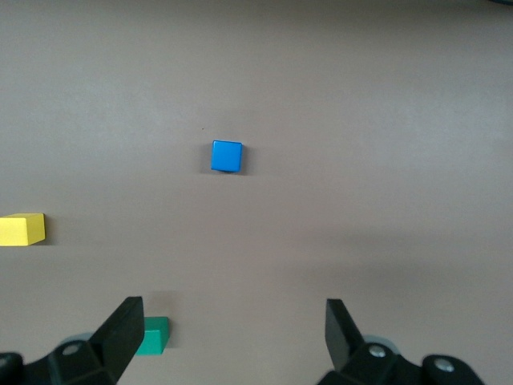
[INFO] lateral gap from the gripper to the blue cube seen at (226, 156): 0.040 m left
[INFO] the blue cube seen at (226, 156) forward separation from the fingertips along the gripper's pointing direction: 0.375 m
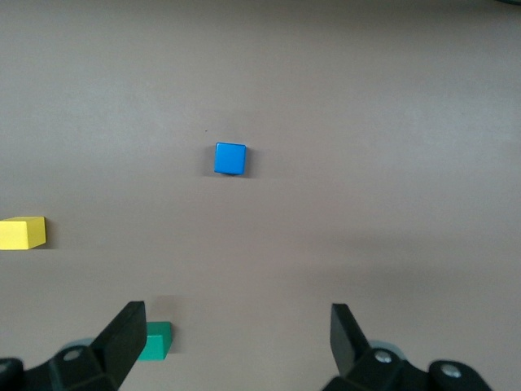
[INFO] lateral gap from the gripper to the blue block seen at (229, 157): 0.040 m left
[INFO] the blue block seen at (229, 157) forward separation from the fingertips along the gripper's pointing direction: 0.375 m
